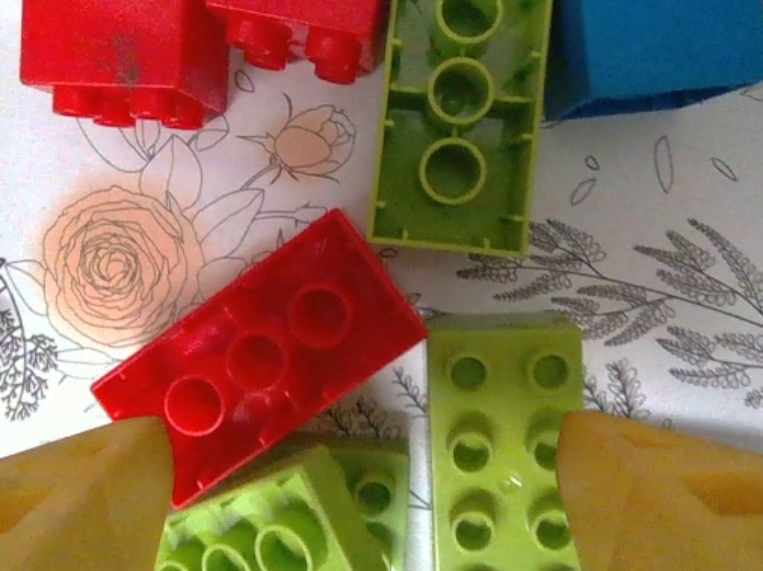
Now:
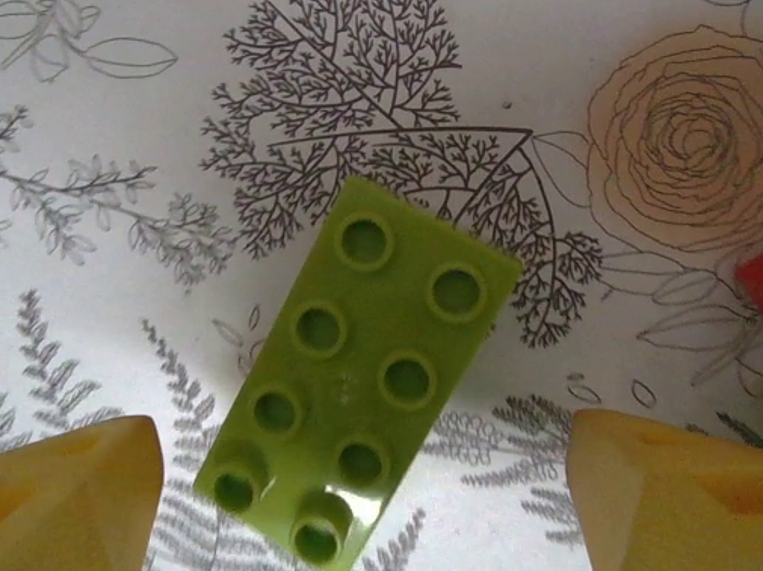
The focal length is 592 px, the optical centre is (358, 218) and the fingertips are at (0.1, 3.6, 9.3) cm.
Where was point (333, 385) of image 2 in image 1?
out of view
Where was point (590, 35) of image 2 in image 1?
[41, 190]
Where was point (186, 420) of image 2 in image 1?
out of view
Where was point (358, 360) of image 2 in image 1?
out of view
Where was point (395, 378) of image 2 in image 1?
out of view
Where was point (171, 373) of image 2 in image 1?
out of view
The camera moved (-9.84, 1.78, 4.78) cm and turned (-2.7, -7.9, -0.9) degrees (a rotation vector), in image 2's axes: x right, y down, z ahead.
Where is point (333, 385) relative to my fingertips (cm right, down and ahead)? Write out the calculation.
Same point in image 1: out of view, so can't triangulate
Depth: about 9.8 cm
Right of the camera = (x - centre x) * depth / focal length = (333 - 358) * 9.8 / 592 = -0.4 cm
Down from the camera = (y - centre y) * depth / focal length = (385 - 218) * 9.8 / 592 = 2.8 cm
Offset = (right, down, depth) - fingertips = (-0.4, 2.8, 9.8) - (0.1, 3.6, 9.3) = (-0.5, -0.8, 0.5) cm
Between the fingers? maybe
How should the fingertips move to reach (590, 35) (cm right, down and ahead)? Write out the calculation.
Same point in image 1: (41, 190)
Lens distortion: small
Corrected for the turn = (41, 190) rotated by (2.7, 7.9, 0.9) degrees = (139, 160)
Shift in x = 139 - 590 = -451 px
Pixels from centre = 139 - 358 = -219 px
Depth = (focal length * move right - pixels from centre * move ahead) / shift = (592 * (-9.84) - (-219) * 4.78) / (-451) = (-5825.28 - (-1046.82)) / (-451) = -4778.46 / (-451) = 10.6 cm
Right of the camera = (x - centre x) * depth / focal length = (590 - 358) * 10.6 / 592 = 4.2 cm
Down from the camera = (y - centre y) * depth / focal length = (35 - 218) * 10.6 / 592 = -3.3 cm
Offset = (right, down, depth) - fingertips = (4.2, -3.3, 10.6) - (0.1, 3.6, 9.3) = (4.1, -6.9, 1.3) cm
Between the fingers? no
